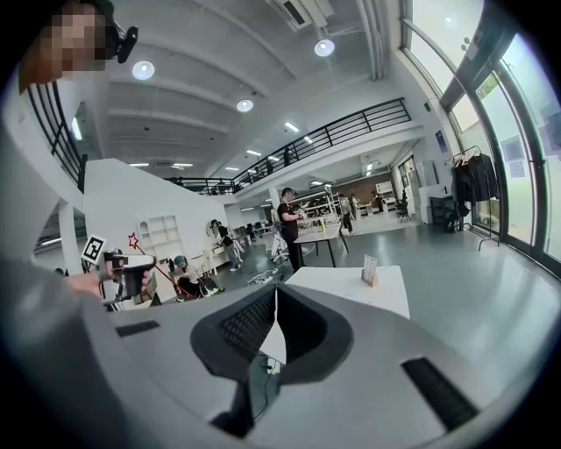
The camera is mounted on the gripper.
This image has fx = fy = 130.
> Could you estimate how far pixel [341, 131] is from the camera?
It's roughly 3.34 metres from the lens.
> Identify the one closer to the camera: pixel [379, 188] or pixel [393, 288].
It looks like pixel [393, 288] is nearer.
> checking depth order, pixel [357, 187] or pixel [360, 112] nearer the camera?
That's pixel [360, 112].
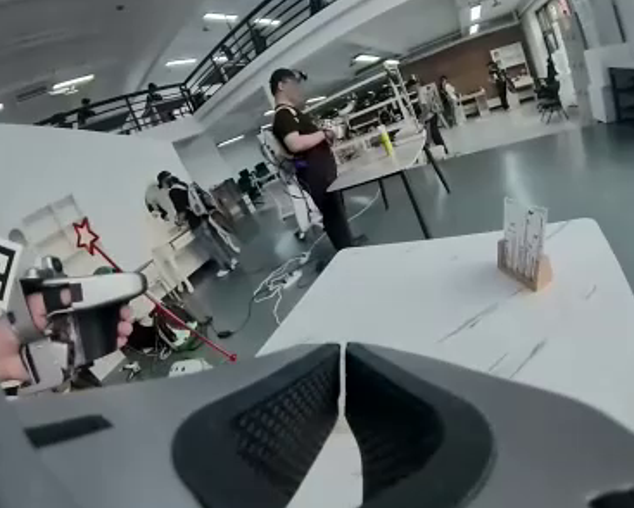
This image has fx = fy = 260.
> Could you estimate how far pixel [296, 244] is from the camera?
It's roughly 3.23 metres from the lens.
> Identify the one closer to the camera: pixel [484, 185] or pixel [536, 349].
It looks like pixel [536, 349] is nearer.
> checking depth order, pixel [408, 337] or pixel [520, 50] nearer the camera?
That's pixel [408, 337].
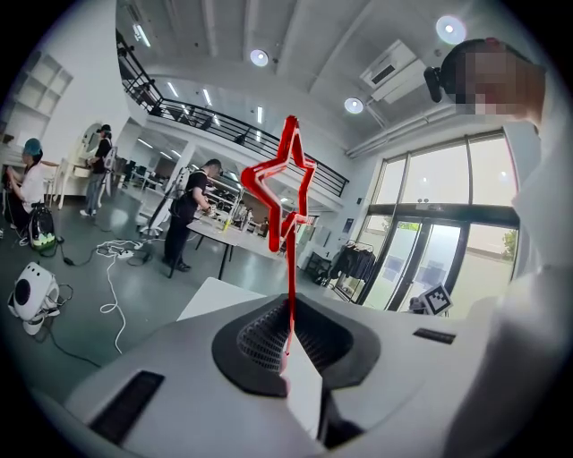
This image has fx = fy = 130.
> Could you estimate how far pixel [327, 156] is from the camera?
It's roughly 4.38 metres from the lens.
> Identify the one closer to the camera: pixel [341, 250] or pixel [404, 218].
It looks like pixel [404, 218] is nearer.
> checking depth order, pixel [218, 114] or pixel [395, 263] nearer the camera?
That's pixel [395, 263].
